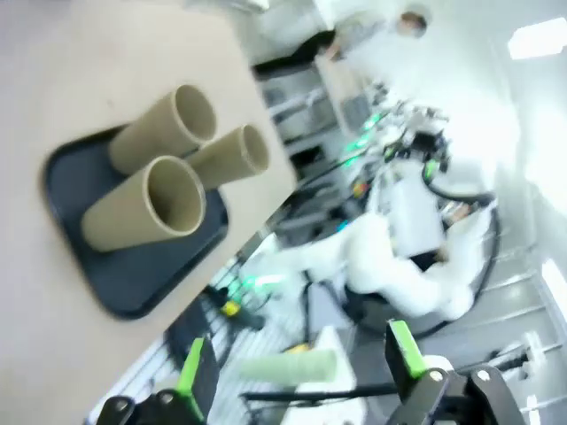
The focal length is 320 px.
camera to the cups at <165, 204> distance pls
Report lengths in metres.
Roughly 0.387 m.
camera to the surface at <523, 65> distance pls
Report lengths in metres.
Roughly 2.106 m.
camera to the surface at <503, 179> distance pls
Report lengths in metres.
Roughly 3.783 m.
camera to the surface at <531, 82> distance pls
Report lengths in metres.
Roughly 2.098 m.
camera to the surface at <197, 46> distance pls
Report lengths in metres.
Roughly 0.693 m.
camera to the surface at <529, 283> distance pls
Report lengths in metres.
Roughly 3.041 m.
